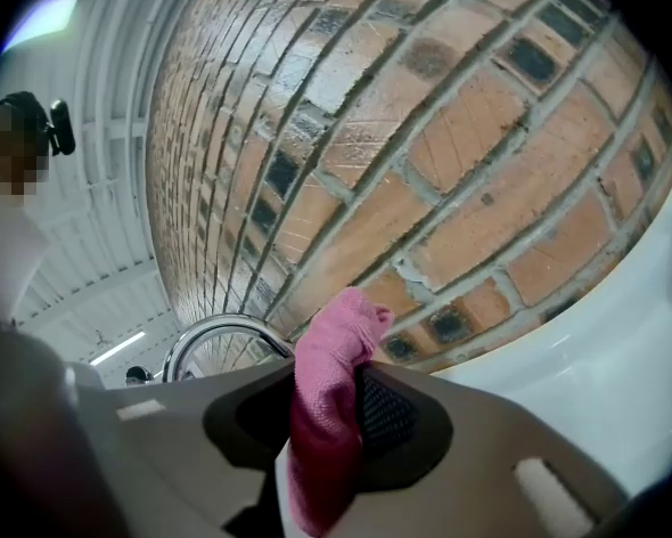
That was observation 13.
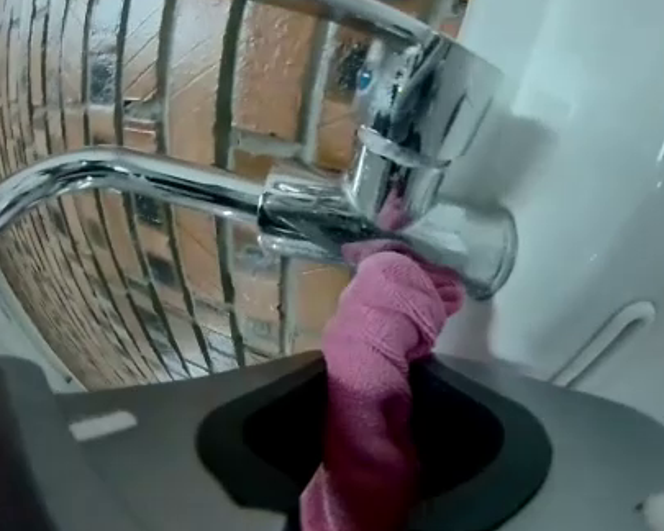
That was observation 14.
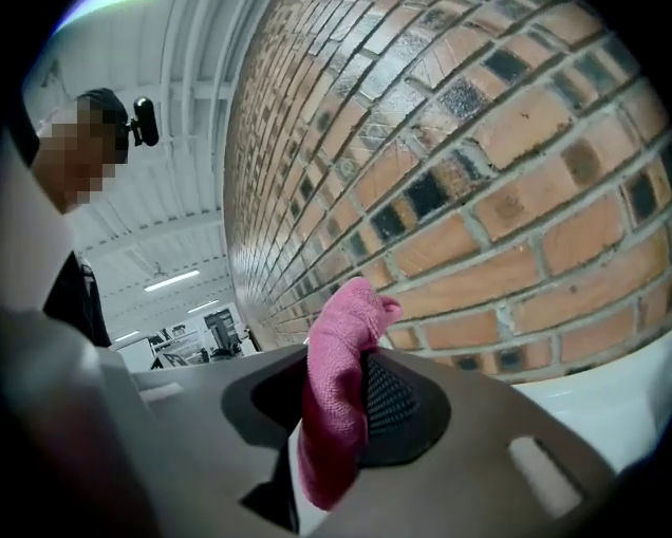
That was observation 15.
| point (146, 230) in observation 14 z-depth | 0.233 meters |
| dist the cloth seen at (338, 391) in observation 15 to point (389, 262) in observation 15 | 0.195 meters |
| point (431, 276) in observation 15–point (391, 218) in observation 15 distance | 0.098 meters |
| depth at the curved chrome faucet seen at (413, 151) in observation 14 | 0.064 meters |
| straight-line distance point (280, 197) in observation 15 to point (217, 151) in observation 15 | 1.322 meters |
